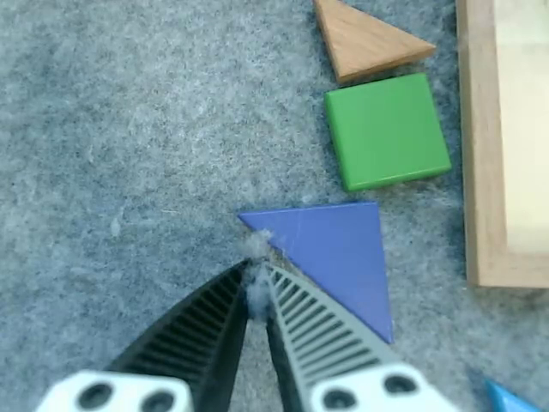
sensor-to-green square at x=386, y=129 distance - 0.130m
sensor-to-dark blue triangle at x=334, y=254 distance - 0.126m
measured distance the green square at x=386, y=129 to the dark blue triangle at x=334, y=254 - 0.045m
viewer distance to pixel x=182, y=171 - 0.144m
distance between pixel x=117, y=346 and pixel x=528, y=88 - 0.170m
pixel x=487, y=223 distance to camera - 0.123m
